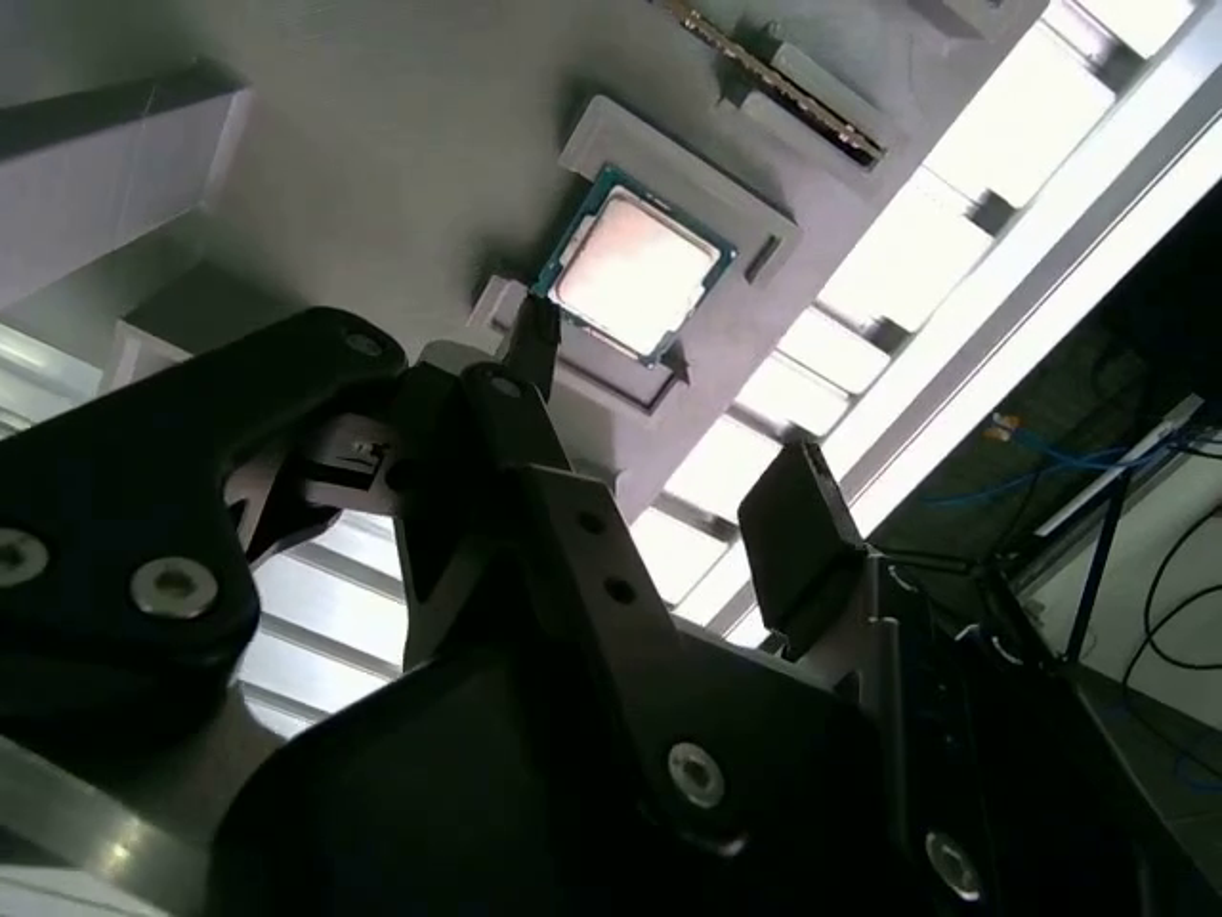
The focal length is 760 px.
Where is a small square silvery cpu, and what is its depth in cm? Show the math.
Position in the image: (631, 268)
Edge pixels: (568, 228), (691, 312)
Apparent size = sqrt((691 - 568)^2 + (312 - 228)^2) = 149 px
Physical size ≈ 3.6 cm
Distance from the camera = focal length * physical size / apparent size = 760 * 3.6 / 149 = 18.4 cm
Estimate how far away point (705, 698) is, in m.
0.073
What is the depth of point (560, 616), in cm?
7.8
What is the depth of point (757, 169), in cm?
18.0
